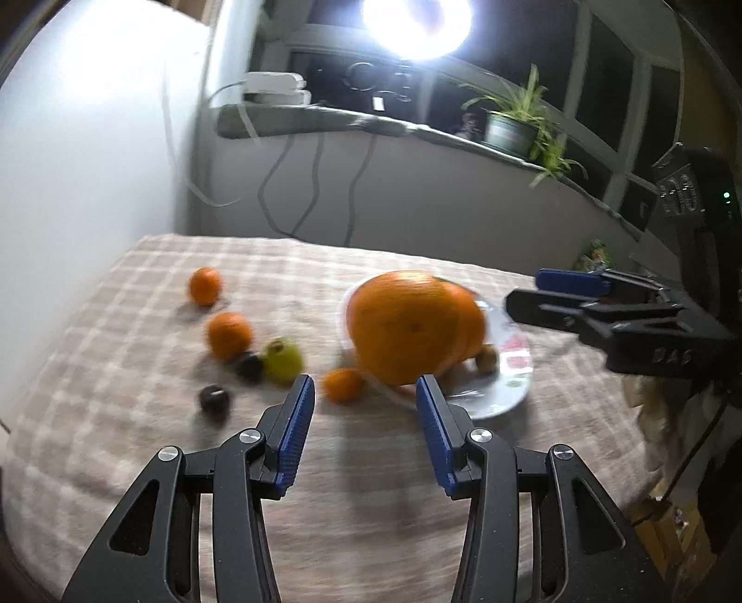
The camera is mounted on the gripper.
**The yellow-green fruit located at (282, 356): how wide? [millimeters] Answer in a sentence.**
Measured across, the yellow-green fruit located at (282, 356) comes to 30 mm.

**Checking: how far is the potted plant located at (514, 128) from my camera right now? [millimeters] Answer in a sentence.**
In camera coordinates, the potted plant located at (514, 128) has a depth of 570 mm.

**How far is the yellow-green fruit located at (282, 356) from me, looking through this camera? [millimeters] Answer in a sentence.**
Seen from the camera, the yellow-green fruit located at (282, 356) lies at a depth of 197 mm.

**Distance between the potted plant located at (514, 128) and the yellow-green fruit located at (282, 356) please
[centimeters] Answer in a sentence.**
The Euclidean distance from the potted plant located at (514, 128) to the yellow-green fruit located at (282, 356) measures 77.9 cm.

